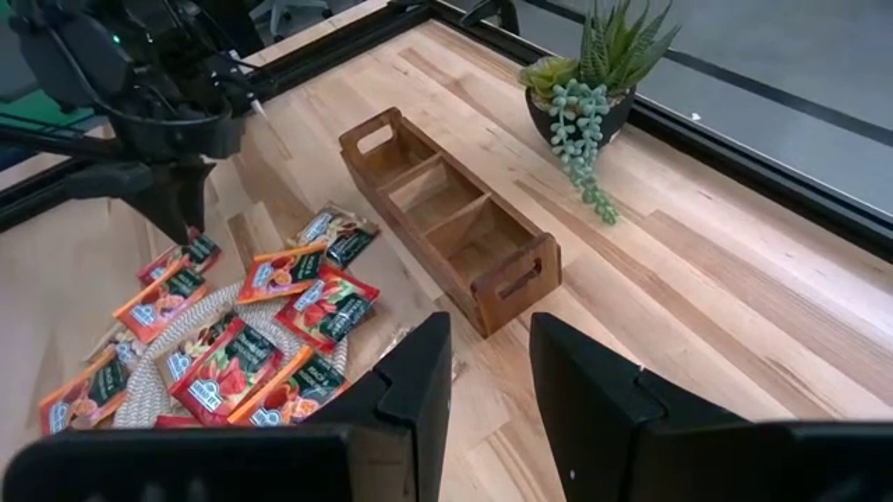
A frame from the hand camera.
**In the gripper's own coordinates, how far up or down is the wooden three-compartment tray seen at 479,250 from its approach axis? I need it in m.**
The TCP, moving up or down in the gripper frame to center on the wooden three-compartment tray seen at 479,250, needs to go 0.080 m down.

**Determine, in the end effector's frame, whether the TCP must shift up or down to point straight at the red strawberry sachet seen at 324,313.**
In the gripper's frame, the vertical direction toward the red strawberry sachet seen at 324,313 is down.

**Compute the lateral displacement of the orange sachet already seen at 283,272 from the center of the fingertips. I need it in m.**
The horizontal offset in the image from the tool tip to the orange sachet already seen at 283,272 is 0.168 m to the left.

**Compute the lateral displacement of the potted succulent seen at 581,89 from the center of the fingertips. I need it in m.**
The horizontal offset in the image from the tool tip to the potted succulent seen at 581,89 is 0.098 m to the right.

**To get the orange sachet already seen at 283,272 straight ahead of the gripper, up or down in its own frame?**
In the gripper's frame, pointing straight at the orange sachet already seen at 283,272 requires the gripper to move down.

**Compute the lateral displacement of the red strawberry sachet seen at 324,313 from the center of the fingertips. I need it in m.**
The horizontal offset in the image from the tool tip to the red strawberry sachet seen at 324,313 is 0.119 m to the left.

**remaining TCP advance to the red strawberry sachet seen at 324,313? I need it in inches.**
Moving straight along its axis, the tool tip reaches the level of the red strawberry sachet seen at 324,313 after 9.3 in.

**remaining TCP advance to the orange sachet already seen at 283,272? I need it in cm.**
Along the tool axis, the orange sachet already seen at 283,272 sits beyond the tool tip by 28.5 cm.

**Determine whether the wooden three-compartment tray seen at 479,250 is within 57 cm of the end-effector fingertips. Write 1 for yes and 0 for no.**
1

